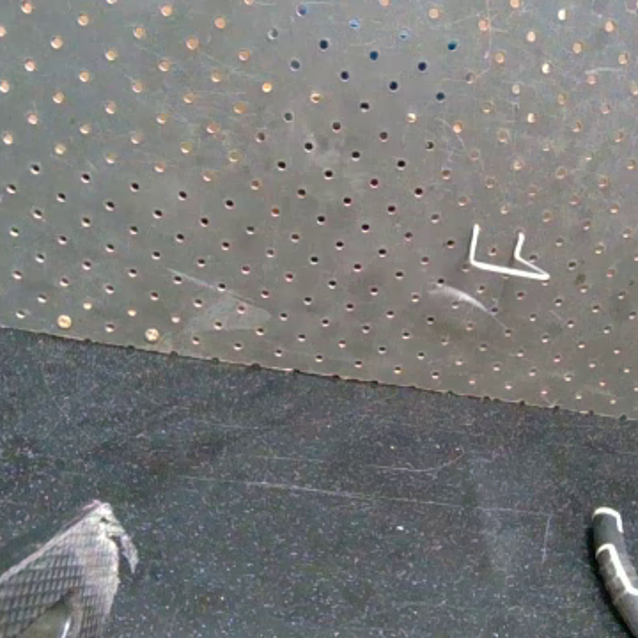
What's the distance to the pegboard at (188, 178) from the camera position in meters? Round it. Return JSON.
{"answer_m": 0.32}

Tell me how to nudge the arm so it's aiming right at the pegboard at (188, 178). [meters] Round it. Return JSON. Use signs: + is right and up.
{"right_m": -0.12, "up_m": 0.00}

